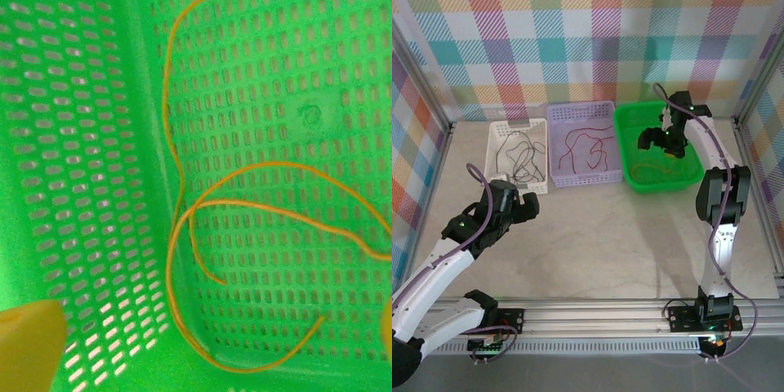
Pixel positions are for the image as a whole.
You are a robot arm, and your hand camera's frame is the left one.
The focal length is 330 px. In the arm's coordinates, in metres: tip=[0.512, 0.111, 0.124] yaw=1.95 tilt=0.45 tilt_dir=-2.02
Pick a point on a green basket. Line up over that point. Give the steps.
Green basket: pixel (27, 157)
Where the gripper would land: (276, 231)
Error right in the image ≈ -0.096 m
Error up in the image ≈ 0.045 m
Image right, in the arm's axes = (cos(yaw), sin(yaw)) = (cos(1.95), sin(1.95)) = (-0.370, 0.929)
Image up, in the arm's axes = (-sin(yaw), cos(yaw)) = (-0.929, -0.370)
Move = error right × image right + error up × image up = -0.096 × (-0.370, 0.929) + 0.045 × (-0.929, -0.370) = (-0.006, -0.106) m
New position = tip + move = (0.512, 0.111) + (-0.006, -0.106) = (0.506, 0.005) m
Distance to move = √((-0.006)² + (-0.106)²) = 0.106 m
Lined up before moving (within 0.02 m)? 0.106 ≥ 0.02, so no
